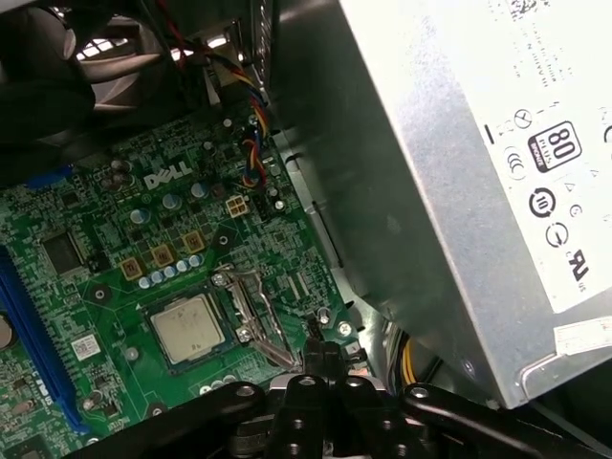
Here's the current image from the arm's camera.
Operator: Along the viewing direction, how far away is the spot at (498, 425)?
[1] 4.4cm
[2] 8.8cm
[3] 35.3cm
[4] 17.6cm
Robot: [2] 8.8cm
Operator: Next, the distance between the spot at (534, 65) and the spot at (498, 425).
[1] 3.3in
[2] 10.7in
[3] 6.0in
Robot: [1] 3.3in
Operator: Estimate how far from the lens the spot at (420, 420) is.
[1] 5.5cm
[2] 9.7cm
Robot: [2] 9.7cm
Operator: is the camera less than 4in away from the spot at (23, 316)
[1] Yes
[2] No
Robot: [2] No
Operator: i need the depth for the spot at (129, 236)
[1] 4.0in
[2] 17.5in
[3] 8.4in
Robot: [3] 8.4in
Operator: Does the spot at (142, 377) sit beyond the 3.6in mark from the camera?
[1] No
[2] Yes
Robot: [2] Yes
